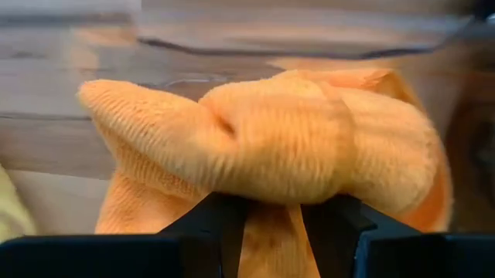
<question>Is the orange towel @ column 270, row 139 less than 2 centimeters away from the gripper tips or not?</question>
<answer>no</answer>
